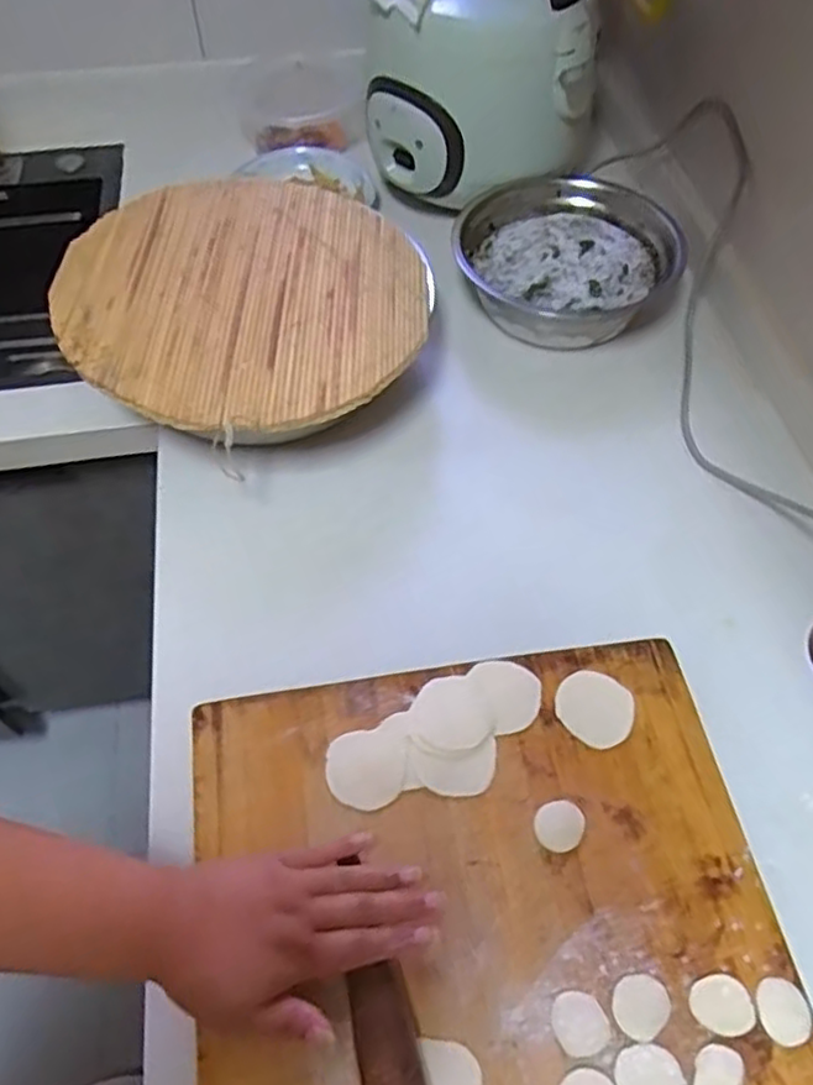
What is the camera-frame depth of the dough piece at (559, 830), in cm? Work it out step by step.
Edges: (559, 800), (559, 854)
Actual size across the line of sight ≈ 3.6 cm
Apparent size = 854 - 800 = 54 px
Focal length ≈ 770 px
Depth = focal length × actual size / apparent size = 770 × 3.6 / 54 = 51.3 cm
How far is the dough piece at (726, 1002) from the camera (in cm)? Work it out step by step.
Edges: (688, 1005), (754, 1005)
Actual size across the line of sight ≈ 3.8 cm
Apparent size = 754 - 688 = 66 px
Depth = focal length × actual size / apparent size = 770 × 3.8 / 66 = 44.3 cm
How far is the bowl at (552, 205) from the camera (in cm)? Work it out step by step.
Edges: (454, 257), (688, 257)
Actual size across the line of sight ≈ 24.6 cm
Apparent size = 688 - 454 = 234 px
Depth = focal length × actual size / apparent size = 770 × 24.6 / 234 = 80.9 cm
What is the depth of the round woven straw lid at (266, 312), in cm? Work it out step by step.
Edges: (49, 307), (432, 307)
Actual size across the line of sight ≈ 34.5 cm
Apparent size = 432 - 49 = 383 px
Depth = focal length × actual size / apparent size = 770 × 34.5 / 383 = 69.4 cm
